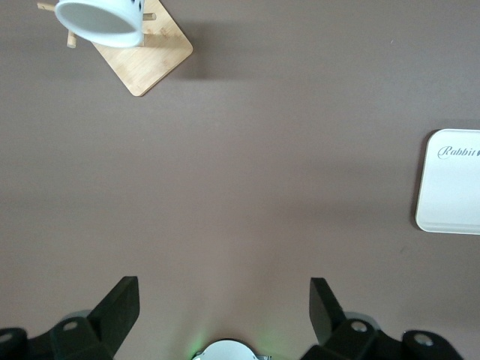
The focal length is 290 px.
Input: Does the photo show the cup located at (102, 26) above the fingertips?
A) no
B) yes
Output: B
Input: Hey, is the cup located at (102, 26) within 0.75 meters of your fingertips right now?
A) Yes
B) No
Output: A
